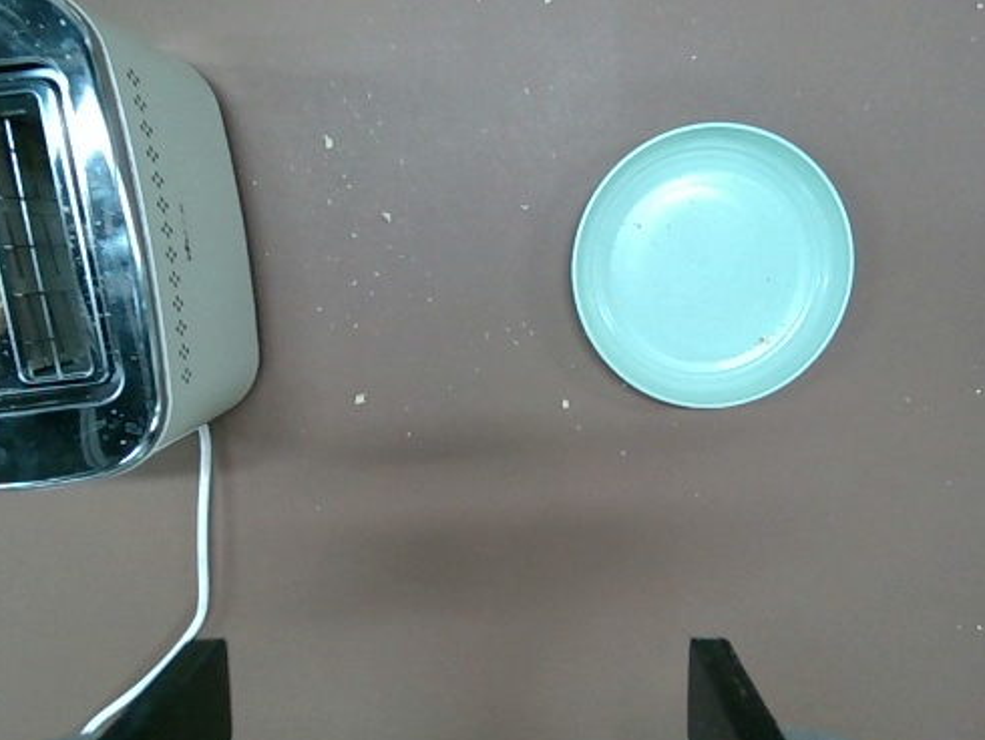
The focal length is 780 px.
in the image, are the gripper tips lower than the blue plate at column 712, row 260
Yes.

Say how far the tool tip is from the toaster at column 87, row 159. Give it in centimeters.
About 32.4 centimeters from the toaster at column 87, row 159.

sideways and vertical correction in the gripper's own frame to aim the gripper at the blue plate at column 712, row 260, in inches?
Shift 6.1 inches to the right and 3.9 inches up.

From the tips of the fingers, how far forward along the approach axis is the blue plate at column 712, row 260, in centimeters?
Something like 40.4 centimeters.

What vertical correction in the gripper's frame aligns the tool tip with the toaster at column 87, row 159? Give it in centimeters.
The TCP, moving up or down in the gripper's own frame to center on the toaster at column 87, row 159, needs to go 14.0 centimeters up.

